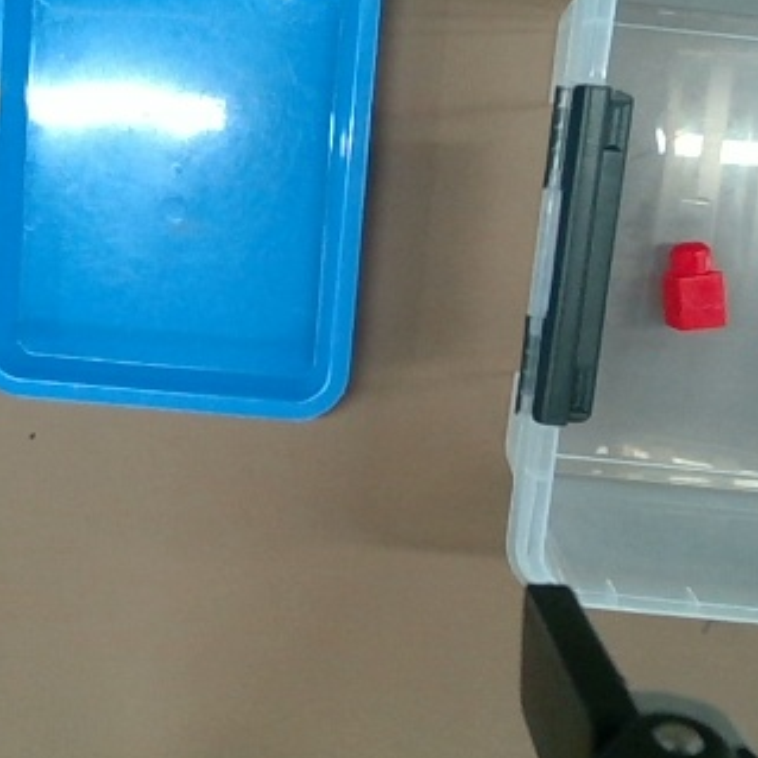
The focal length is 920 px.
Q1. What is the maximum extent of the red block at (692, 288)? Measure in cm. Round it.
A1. approx. 6 centimeters

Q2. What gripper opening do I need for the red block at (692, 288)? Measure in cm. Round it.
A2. approx. 4 centimeters

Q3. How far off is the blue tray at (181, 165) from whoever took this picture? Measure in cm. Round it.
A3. approx. 65 centimeters

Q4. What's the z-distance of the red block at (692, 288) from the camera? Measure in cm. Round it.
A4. approx. 61 centimeters

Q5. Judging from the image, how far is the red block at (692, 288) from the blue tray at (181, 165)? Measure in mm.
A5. approx. 358 millimeters

